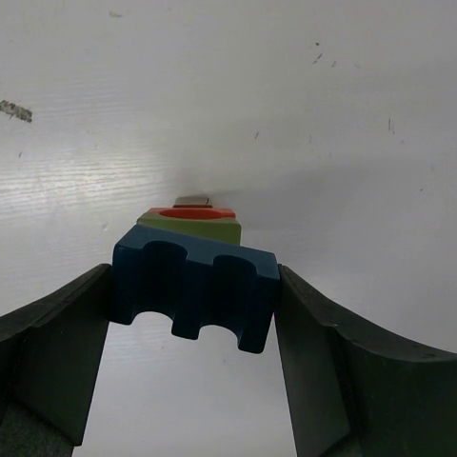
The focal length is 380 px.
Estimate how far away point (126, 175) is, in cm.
32.4
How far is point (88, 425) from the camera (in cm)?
36.1
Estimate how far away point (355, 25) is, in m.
0.31
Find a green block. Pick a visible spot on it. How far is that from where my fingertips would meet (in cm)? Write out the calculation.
Where the fingertips would meet: at (191, 273), depth ≈ 14.9 cm
Green block: at (224, 228), depth ≈ 21.2 cm
Ahead = object depth − fingertip depth = 21.2 − 14.9 = 6.3 cm
Right of the fingertips ≈ 1.6 cm
Down from the fingertips ≈ -1.7 cm
Total distance = √(ahead² + right² + down²) = √(6.3² + 1.6² + (-1.7)²) = 6.7 cm
